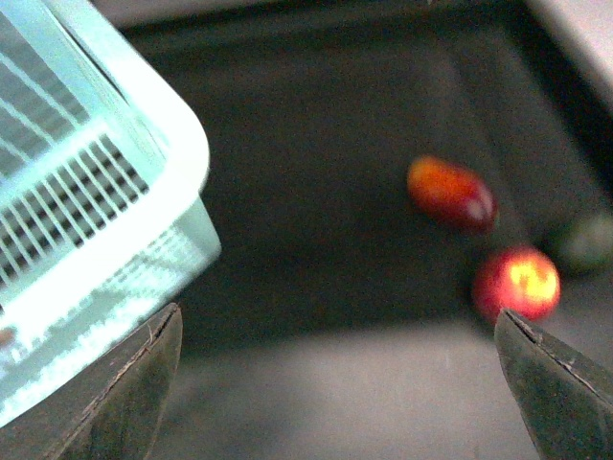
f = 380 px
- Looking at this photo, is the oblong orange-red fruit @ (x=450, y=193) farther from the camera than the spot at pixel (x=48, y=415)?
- Yes.
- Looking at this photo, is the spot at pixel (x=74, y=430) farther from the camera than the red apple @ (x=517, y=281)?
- No.
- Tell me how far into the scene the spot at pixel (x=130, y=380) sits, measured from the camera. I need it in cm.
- 7 centimetres.
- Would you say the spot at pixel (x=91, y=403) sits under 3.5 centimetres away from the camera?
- No.
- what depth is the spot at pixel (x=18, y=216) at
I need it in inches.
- 16 inches.
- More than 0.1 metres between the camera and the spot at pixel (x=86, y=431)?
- No.
